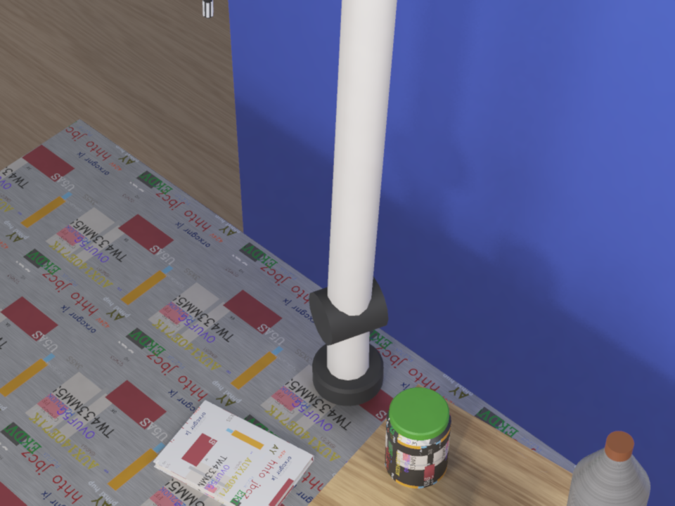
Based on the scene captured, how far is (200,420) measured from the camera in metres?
2.10

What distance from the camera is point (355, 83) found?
5.525 ft

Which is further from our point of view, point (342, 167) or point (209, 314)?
point (209, 314)

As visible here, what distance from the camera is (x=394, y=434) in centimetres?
197.3

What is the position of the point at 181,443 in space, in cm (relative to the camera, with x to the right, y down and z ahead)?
(-20.7, 25.2, 207.4)

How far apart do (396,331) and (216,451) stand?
88.6cm

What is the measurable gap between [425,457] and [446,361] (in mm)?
861

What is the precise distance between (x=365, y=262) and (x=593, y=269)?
573mm

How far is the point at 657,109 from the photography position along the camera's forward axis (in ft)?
6.88

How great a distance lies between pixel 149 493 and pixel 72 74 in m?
1.79

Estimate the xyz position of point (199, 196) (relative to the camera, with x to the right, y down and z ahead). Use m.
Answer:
(-0.296, -0.121, 3.361)

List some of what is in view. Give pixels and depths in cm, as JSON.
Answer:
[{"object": "book", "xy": [233, 459], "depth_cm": 205.6}]

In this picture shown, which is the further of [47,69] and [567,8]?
[47,69]

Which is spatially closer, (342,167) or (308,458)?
(342,167)

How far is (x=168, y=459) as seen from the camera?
2057 mm

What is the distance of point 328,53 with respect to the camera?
2.56 m

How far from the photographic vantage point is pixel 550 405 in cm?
267.7

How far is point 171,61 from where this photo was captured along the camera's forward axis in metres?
3.66
